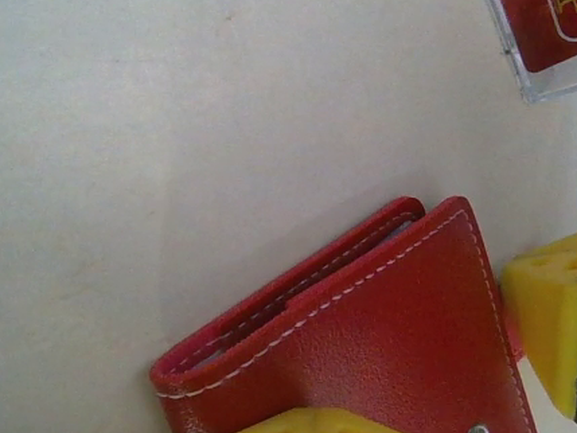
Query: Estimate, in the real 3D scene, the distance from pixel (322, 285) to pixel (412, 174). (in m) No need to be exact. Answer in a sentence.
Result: The 3D distance between pixel (322, 285) and pixel (412, 174) comes to 0.04 m.
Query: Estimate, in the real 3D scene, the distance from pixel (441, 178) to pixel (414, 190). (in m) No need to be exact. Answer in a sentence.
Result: The 3D distance between pixel (441, 178) and pixel (414, 190) comes to 0.01 m.
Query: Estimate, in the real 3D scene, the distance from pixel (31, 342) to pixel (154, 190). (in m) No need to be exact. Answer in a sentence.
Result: The 3D distance between pixel (31, 342) and pixel (154, 190) comes to 0.03 m.
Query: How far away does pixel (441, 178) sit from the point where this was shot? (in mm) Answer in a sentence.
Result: The camera is separated from pixel (441, 178) by 134 mm.
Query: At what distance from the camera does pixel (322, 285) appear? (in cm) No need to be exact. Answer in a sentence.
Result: The camera is separated from pixel (322, 285) by 10 cm.
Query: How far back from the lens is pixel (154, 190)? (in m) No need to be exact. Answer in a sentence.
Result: Pixel (154, 190) appears at a camera distance of 0.09 m.
